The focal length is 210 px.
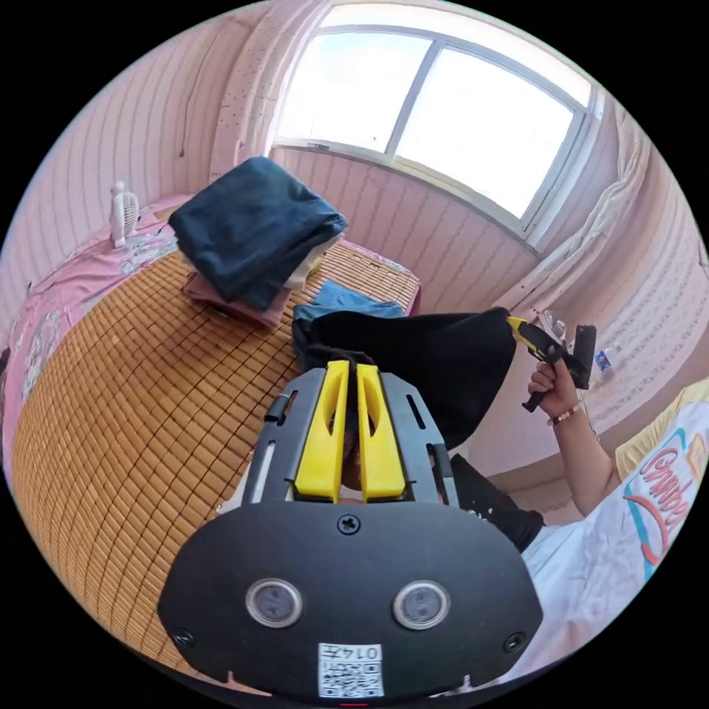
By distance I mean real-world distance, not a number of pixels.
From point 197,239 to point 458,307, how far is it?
1476mm

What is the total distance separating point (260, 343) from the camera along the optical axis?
0.42 meters

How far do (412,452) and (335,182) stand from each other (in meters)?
1.48

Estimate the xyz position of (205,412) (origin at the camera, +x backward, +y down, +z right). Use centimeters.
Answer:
(-30.6, 9.1, -26.7)

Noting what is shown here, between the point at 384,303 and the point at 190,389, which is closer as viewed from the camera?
the point at 190,389

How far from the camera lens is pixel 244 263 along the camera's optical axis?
28.3 centimetres

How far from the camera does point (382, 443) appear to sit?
75mm

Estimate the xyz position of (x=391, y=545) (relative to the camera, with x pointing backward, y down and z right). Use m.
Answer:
(-0.040, 0.047, 0.009)

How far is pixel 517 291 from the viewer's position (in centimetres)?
106.4

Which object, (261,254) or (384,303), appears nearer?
(261,254)

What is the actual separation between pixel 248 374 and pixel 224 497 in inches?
8.94

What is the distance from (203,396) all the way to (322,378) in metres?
0.35

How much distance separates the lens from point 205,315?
0.42 meters

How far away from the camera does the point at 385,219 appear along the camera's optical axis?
110.1cm

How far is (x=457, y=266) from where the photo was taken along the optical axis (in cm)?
116.3

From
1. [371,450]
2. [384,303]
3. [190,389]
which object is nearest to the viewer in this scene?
[371,450]

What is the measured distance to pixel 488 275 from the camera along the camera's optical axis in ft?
3.73

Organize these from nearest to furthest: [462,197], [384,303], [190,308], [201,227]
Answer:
[201,227]
[190,308]
[384,303]
[462,197]

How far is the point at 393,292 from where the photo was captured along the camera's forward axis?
0.70 metres

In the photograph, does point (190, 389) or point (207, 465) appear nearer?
point (207, 465)

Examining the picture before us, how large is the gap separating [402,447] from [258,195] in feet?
1.49

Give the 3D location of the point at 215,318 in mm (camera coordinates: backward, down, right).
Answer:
(-423, -100, -335)

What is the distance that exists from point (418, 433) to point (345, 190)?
144.6 centimetres
